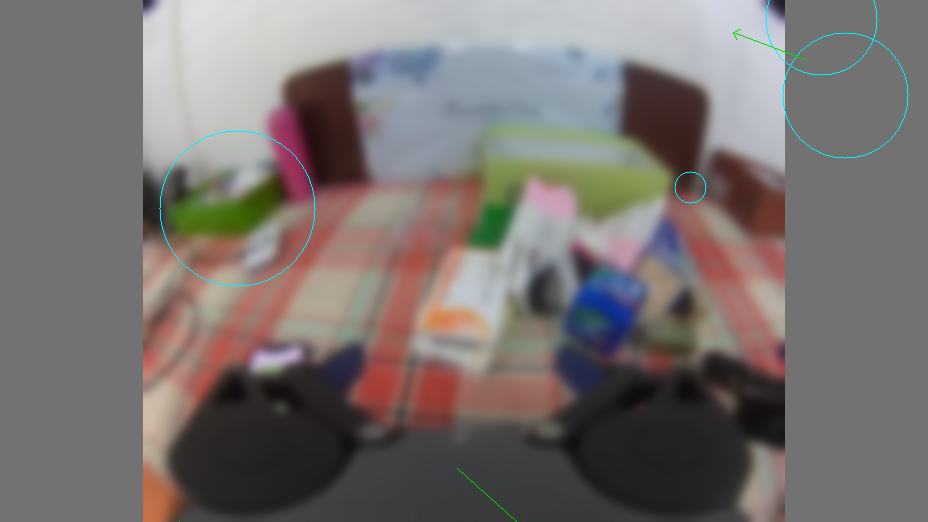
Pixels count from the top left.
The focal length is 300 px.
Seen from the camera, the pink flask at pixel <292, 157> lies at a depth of 47 centimeters.
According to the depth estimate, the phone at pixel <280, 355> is 24 centimeters from the camera.
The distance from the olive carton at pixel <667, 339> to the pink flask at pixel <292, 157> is 63 centimeters.
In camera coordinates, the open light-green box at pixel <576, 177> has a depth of 36 centimeters.
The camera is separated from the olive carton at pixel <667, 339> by 22 centimeters.
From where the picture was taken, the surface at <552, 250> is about 30 centimeters away.
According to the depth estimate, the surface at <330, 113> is 47 centimeters from the camera.
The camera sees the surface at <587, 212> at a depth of 39 centimeters.
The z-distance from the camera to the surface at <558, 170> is 36 centimeters.
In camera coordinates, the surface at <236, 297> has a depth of 31 centimeters.
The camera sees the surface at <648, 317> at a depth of 25 centimeters.
